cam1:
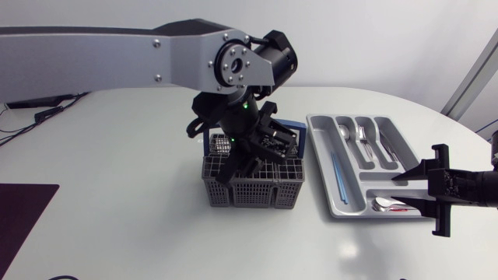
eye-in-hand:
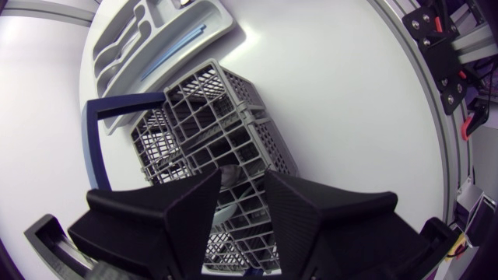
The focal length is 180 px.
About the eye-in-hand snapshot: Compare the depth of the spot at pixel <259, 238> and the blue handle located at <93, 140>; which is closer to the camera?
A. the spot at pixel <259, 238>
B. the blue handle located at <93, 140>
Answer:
B
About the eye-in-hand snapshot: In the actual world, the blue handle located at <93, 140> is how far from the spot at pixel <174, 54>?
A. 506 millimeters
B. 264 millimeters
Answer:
B
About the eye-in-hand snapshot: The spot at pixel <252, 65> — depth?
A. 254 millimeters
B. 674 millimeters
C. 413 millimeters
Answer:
A
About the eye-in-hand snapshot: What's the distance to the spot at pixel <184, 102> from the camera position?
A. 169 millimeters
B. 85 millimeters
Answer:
A
